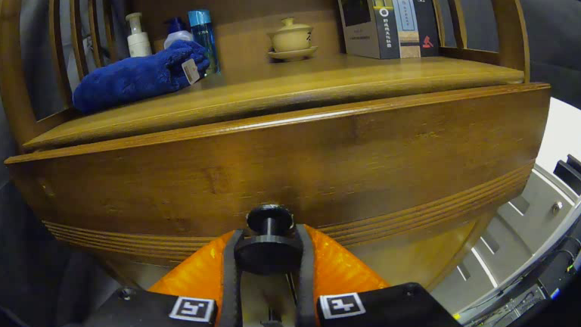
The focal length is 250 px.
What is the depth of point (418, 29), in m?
0.268
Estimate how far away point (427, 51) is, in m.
0.278
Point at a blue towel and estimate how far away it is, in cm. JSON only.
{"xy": [144, 77], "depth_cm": 29.1}
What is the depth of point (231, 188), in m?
0.137
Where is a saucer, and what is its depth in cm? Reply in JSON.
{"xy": [295, 54], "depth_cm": 41.2}
